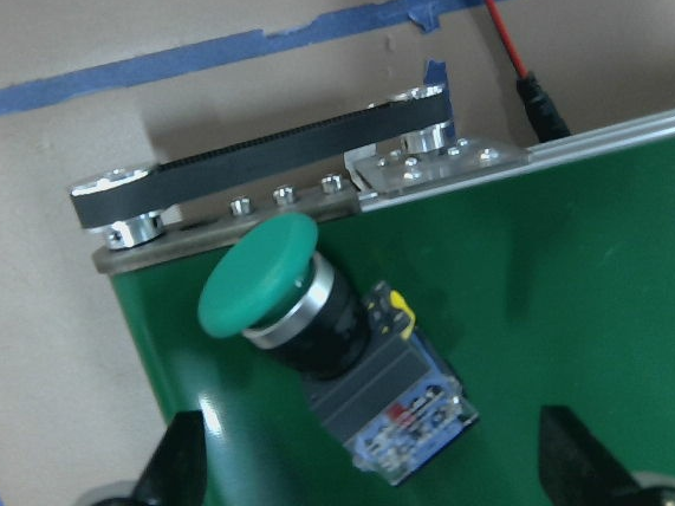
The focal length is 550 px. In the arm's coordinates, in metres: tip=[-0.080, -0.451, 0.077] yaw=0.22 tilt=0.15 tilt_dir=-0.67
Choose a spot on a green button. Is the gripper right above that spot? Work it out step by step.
Green button: pixel (263, 276)
Spot straight below the gripper: (367, 421)
Error right in the picture ≈ -0.027 m
Error up in the picture ≈ 0.049 m
Picture right, in the arm's axes = (cos(yaw), sin(yaw)) = (cos(0.22), sin(0.22)) = (0.976, 0.218)
Picture up, in the arm's axes = (-sin(yaw), cos(yaw)) = (-0.218, 0.976)
Move = error right × picture right + error up × picture up = -0.027 × (0.976, 0.218) + 0.049 × (-0.218, 0.976) = (-0.037, 0.042) m
Goal = tip + move = (-0.080, -0.451) + (-0.037, 0.042) = (-0.117, -0.409) m
Distance to move = √((-0.037)² + 0.042²) = 0.056 m
Lined up (within 0.02 m)? 0.056 ≥ 0.02, so no
